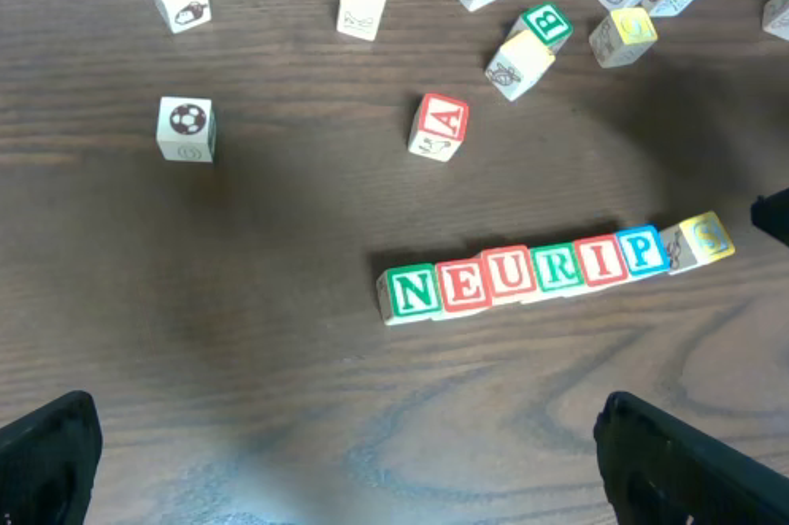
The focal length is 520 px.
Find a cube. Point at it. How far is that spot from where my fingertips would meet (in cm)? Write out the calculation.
Where the fingertips would meet: pixel (338, 423), depth ≈ 9.5 cm
Cube: pixel (437, 124), depth ≈ 33.0 cm
Forward = object depth − fingertip depth = 33.0 − 9.5 = 23.5 cm
Right of the fingertips ≈ 6.1 cm
Down from the fingertips ≈ -10.8 cm
Total distance = √(forward² + right² + down²) = √(23.5² + 6.1² + (-10.8)²) = 26.6 cm
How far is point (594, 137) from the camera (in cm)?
37.8
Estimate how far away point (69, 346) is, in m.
0.293
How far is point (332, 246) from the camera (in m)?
0.329
